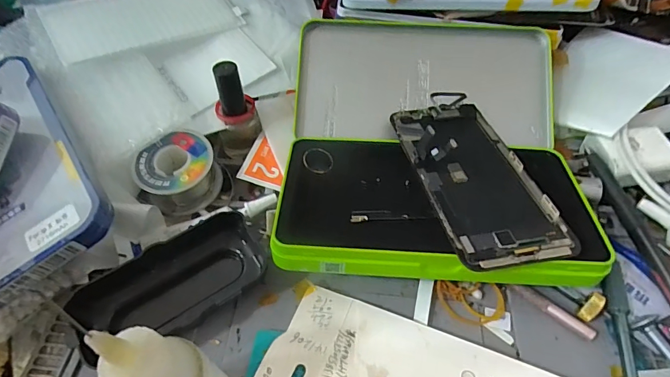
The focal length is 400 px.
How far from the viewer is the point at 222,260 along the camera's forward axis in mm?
265

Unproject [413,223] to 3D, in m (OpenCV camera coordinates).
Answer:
(0.048, 0.022, 0.243)

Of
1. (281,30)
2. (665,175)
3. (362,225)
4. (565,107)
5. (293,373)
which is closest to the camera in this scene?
(293,373)

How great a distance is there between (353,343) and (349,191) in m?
0.094

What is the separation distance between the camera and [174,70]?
0.322 m

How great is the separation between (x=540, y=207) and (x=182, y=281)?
0.225m

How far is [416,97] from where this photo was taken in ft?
1.030

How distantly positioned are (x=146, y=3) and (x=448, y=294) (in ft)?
1.113

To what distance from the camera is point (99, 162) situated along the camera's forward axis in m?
0.269

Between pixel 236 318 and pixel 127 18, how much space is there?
262 mm

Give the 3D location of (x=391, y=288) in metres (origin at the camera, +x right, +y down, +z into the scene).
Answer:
(0.037, 0.065, 0.261)

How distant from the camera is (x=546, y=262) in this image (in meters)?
0.214

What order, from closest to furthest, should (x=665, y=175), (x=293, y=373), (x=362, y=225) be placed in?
(x=293, y=373), (x=362, y=225), (x=665, y=175)

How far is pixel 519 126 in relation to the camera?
0.310 metres

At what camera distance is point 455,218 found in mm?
229

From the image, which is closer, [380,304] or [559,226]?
[559,226]

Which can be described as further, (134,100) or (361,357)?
(134,100)

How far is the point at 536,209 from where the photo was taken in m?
0.237

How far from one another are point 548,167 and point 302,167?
16.8cm

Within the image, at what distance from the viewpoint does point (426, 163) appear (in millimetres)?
261

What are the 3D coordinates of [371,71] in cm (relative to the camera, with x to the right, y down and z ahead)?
(2.8, -9.2, 32.2)

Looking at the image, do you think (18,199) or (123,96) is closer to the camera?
(18,199)

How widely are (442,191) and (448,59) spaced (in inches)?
5.19
